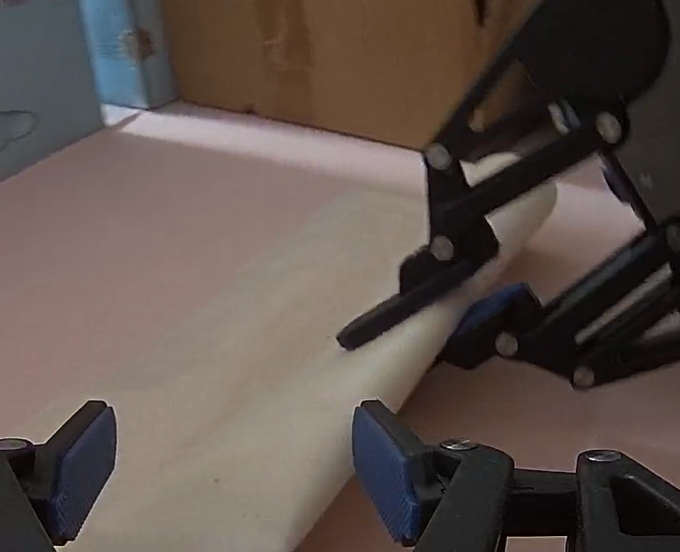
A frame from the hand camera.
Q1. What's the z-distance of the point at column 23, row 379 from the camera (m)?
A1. 0.251

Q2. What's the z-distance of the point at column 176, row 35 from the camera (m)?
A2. 0.538

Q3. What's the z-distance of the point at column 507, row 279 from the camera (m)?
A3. 0.299

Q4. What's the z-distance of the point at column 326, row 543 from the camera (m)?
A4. 0.182

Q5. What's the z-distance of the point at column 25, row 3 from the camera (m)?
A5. 0.426

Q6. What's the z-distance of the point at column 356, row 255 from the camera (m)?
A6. 0.242

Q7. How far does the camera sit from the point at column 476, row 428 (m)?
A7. 0.221

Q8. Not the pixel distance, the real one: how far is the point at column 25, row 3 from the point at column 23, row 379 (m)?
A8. 0.323

